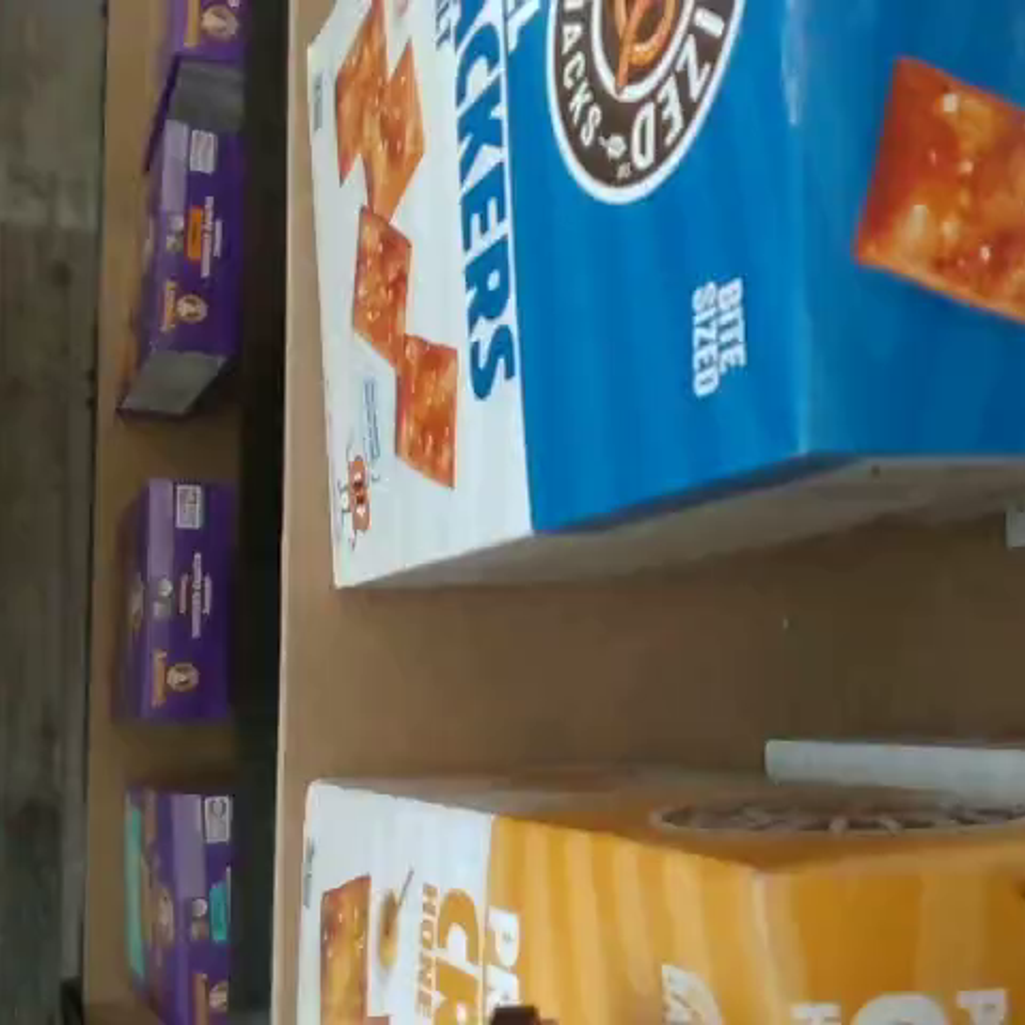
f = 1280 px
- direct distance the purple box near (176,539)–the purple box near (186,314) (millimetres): 132
